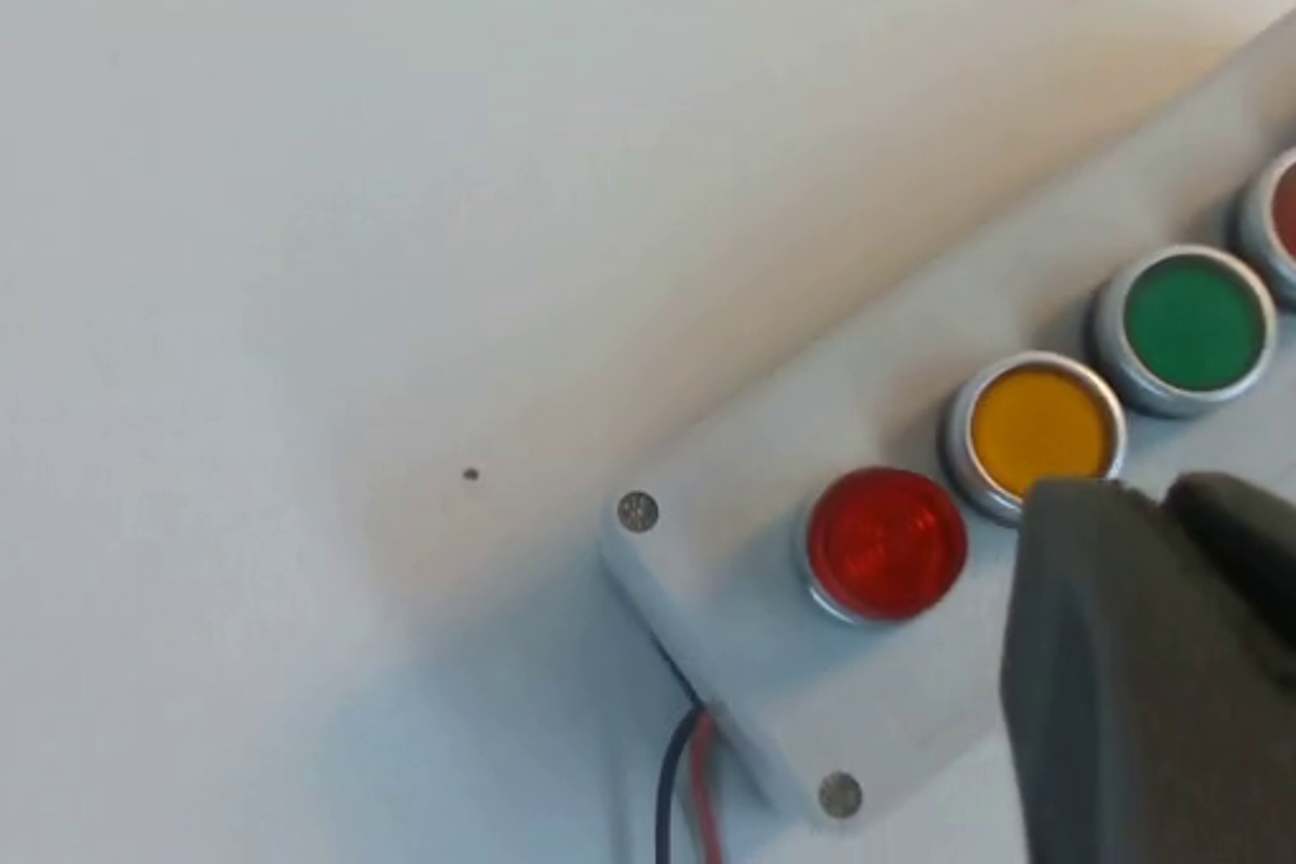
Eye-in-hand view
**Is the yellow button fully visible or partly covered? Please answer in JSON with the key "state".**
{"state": "partly covered"}

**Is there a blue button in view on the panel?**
No, there is no blue button in view.

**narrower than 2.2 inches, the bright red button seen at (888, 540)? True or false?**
true

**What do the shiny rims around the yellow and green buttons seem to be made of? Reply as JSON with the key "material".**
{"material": "metal"}

